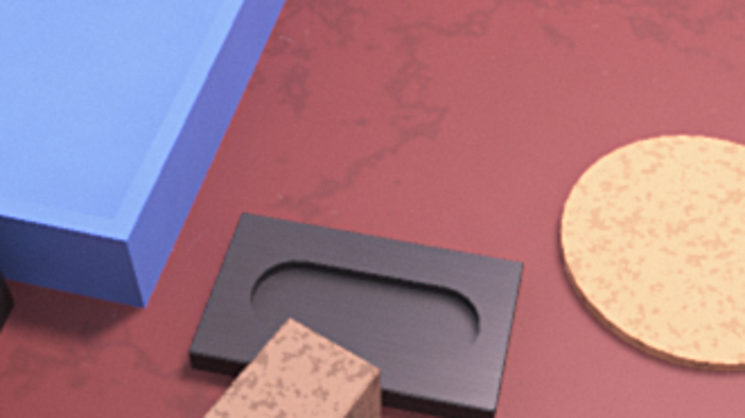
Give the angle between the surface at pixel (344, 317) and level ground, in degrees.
0 deg
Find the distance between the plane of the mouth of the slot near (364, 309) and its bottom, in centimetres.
0.4 cm
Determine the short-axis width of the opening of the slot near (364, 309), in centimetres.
2.6 cm
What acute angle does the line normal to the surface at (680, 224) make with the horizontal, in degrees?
90 deg
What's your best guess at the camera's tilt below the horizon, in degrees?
50 deg
